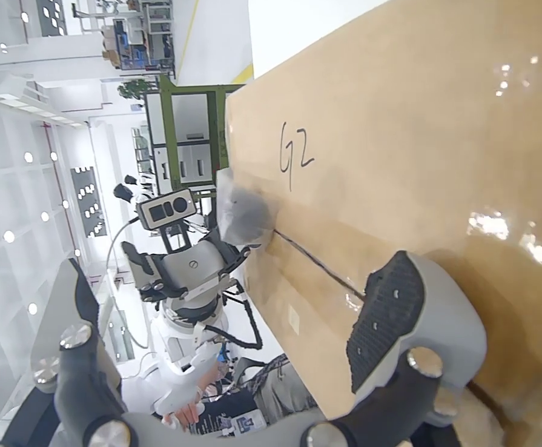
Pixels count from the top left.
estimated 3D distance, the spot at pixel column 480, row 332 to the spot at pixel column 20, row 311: 6.41 metres.
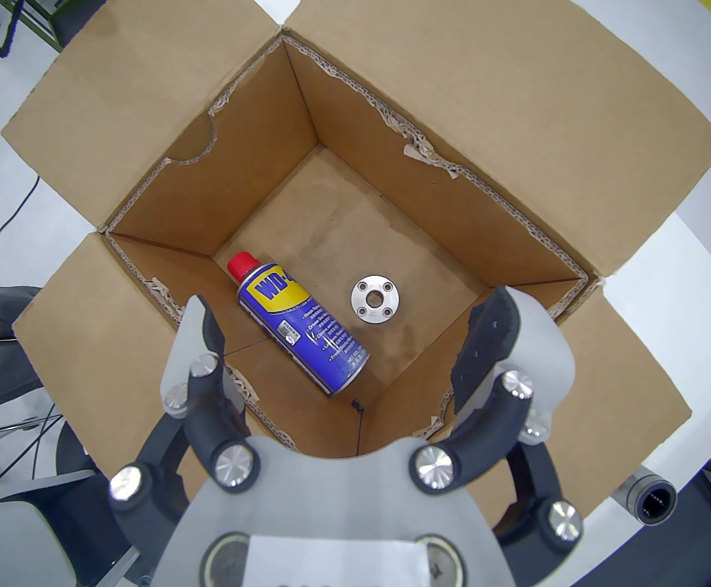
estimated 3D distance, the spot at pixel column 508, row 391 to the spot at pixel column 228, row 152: 0.30 metres.
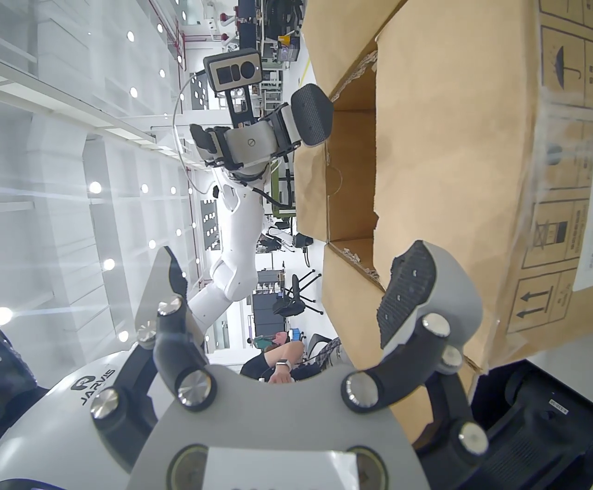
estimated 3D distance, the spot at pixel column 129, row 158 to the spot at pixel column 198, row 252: 3.11 metres.
